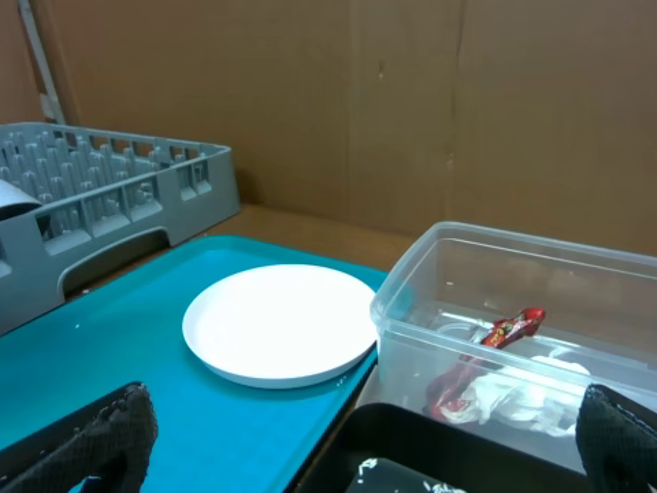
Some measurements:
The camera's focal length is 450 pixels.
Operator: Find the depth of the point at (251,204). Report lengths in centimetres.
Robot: 77.1 cm
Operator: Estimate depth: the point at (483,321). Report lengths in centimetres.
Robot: 41.7 cm
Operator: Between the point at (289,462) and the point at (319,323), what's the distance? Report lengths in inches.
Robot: 5.9 in
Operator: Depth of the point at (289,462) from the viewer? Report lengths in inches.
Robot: 11.7 in
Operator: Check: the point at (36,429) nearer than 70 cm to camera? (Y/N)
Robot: Y
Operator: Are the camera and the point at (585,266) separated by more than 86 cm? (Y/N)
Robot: N
